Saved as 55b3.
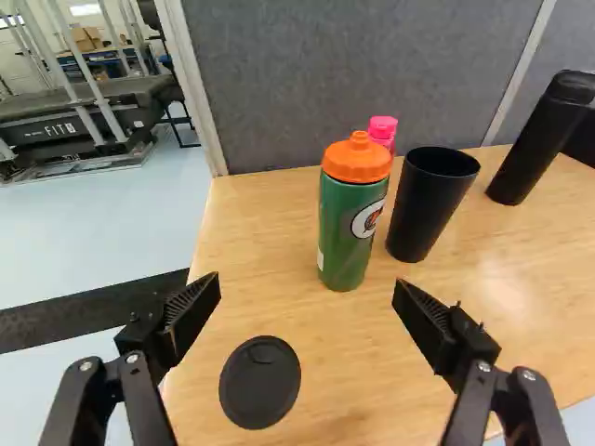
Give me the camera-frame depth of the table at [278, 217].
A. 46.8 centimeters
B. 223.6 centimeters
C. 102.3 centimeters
A.
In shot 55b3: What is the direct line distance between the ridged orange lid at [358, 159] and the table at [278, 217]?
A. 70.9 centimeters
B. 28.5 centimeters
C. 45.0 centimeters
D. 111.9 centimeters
B.
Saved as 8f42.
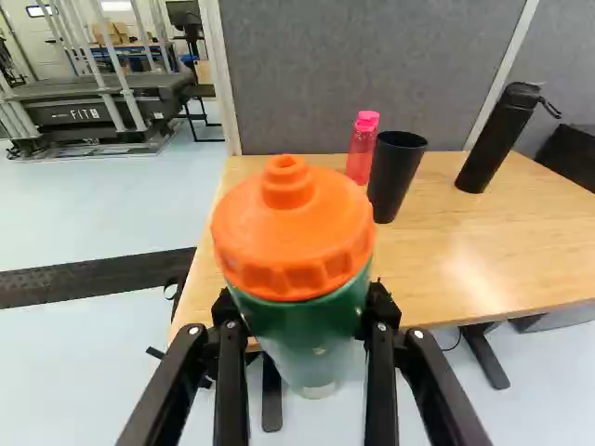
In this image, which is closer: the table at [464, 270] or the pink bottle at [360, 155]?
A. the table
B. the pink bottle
A.
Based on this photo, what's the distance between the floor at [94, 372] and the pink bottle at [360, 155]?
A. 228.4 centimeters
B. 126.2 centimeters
B.
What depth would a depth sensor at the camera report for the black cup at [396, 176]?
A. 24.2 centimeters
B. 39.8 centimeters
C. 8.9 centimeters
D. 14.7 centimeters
B.
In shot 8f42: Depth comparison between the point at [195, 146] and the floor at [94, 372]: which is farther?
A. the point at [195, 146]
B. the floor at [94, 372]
A.
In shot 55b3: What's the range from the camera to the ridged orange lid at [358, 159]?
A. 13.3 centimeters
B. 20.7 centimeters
B.
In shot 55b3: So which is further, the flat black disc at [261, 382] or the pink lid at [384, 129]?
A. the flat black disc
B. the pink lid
B.
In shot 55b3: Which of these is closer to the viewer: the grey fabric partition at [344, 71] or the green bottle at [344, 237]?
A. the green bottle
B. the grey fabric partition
A.
